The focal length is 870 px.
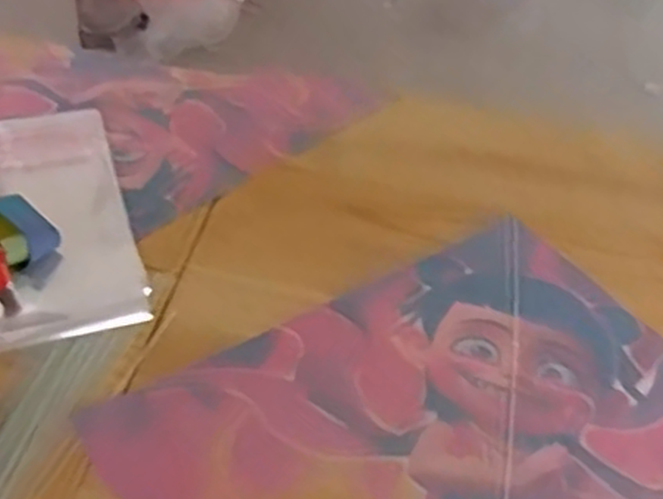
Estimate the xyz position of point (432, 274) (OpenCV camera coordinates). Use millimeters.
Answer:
(103, 25, 887)

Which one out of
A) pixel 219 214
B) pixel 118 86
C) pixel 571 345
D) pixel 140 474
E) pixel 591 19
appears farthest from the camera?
pixel 591 19

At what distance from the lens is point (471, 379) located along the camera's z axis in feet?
2.625

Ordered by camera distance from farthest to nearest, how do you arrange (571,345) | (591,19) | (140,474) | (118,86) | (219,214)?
(591,19) > (118,86) > (219,214) > (571,345) > (140,474)

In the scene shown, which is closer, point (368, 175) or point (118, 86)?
point (368, 175)

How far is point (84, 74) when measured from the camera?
3.590 ft

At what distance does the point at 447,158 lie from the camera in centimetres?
101.8

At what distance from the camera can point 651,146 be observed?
1126mm

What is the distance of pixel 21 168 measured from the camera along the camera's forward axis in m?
0.956

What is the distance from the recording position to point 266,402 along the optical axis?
0.767m

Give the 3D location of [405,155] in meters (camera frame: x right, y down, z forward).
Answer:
(0.084, -0.108, 1.005)

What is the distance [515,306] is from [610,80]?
5.163 ft

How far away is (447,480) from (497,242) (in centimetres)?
30.3

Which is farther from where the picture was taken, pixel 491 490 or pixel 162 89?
pixel 162 89

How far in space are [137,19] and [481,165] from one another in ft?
4.298

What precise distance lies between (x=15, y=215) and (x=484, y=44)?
1.702m

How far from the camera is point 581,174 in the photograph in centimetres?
104.7

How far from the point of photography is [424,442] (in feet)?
2.458

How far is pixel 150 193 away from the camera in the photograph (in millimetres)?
947

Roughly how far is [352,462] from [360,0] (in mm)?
1852

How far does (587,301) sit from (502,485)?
0.249 metres

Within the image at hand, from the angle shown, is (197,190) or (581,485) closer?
(581,485)

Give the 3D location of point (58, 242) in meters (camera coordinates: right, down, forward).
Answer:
(-0.273, -0.007, 0.864)
